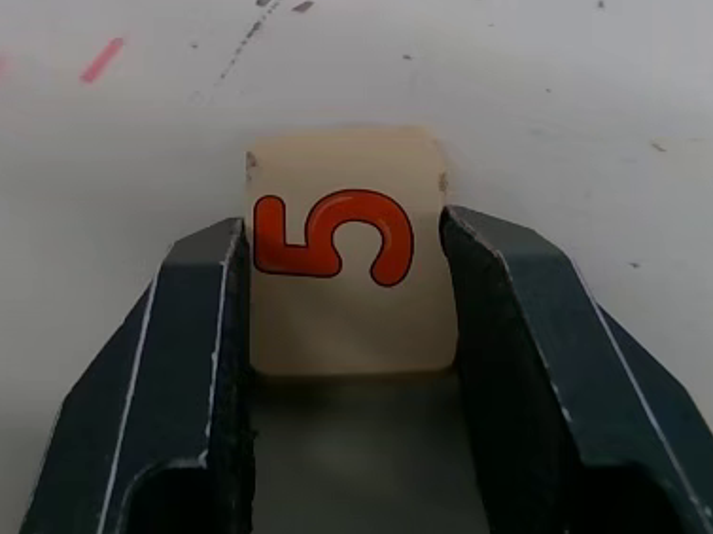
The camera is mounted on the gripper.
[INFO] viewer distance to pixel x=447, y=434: 3.6 in
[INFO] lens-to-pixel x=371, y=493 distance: 3.4 in
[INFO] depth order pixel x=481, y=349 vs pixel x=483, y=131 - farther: pixel x=483, y=131
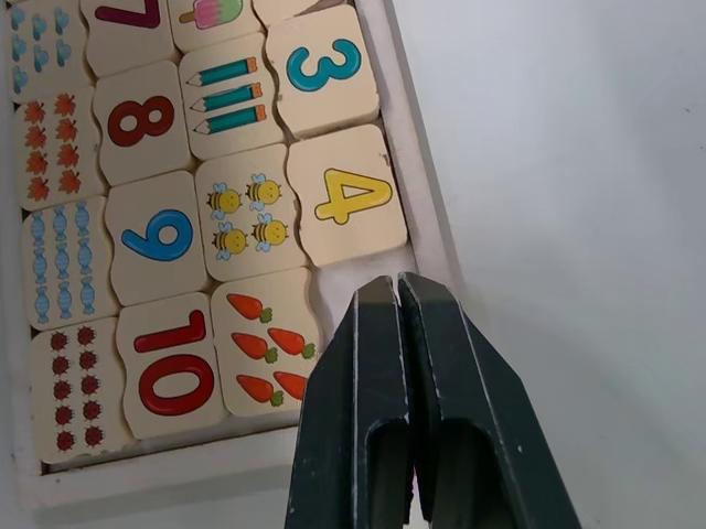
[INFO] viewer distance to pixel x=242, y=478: 4.4 in
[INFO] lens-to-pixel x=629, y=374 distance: 4.1 in
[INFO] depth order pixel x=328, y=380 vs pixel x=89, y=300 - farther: pixel x=89, y=300
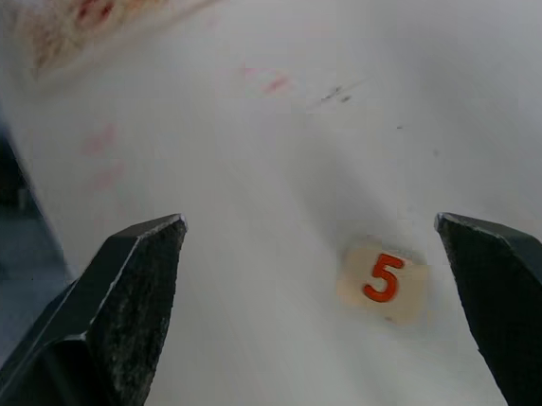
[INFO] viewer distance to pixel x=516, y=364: 2.7 in
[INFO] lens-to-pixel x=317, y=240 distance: 6.7 in
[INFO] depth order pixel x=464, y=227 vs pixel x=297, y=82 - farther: pixel x=297, y=82
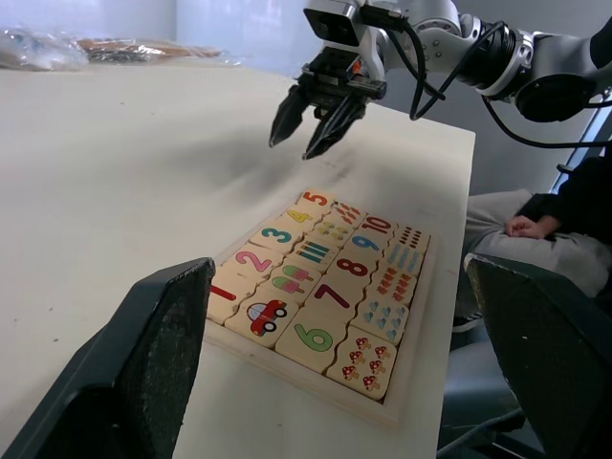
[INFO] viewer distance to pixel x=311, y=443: 5.9 in
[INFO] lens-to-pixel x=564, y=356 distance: 2.6 in
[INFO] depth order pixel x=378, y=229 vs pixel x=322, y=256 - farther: pixel x=378, y=229
